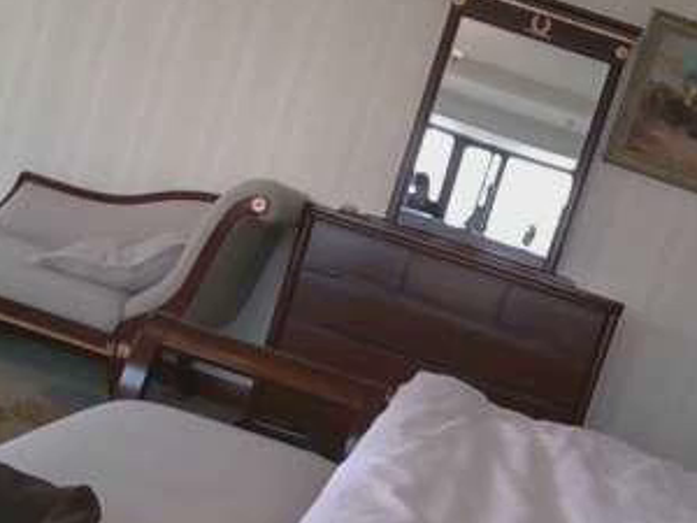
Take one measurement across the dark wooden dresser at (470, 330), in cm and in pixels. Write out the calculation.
Physical size ≈ 111.1 cm
Endpoints: (290, 271), (599, 373)
Apparent size = √((599 − 290)² + (373 − 271)²) = 325 px
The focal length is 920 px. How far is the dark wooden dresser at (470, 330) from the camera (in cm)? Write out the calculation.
Depth = focal length × physical size / apparent size = 920 × 111.1 / 325 = 314.5 cm
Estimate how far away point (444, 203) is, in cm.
354.2
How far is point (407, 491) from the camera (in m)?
0.89
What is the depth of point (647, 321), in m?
3.62
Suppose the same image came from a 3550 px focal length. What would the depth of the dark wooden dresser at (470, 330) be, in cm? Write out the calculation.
Depth = focal length × physical size / apparent size = 3550 × 111.1 / 325 = 1213.6 cm
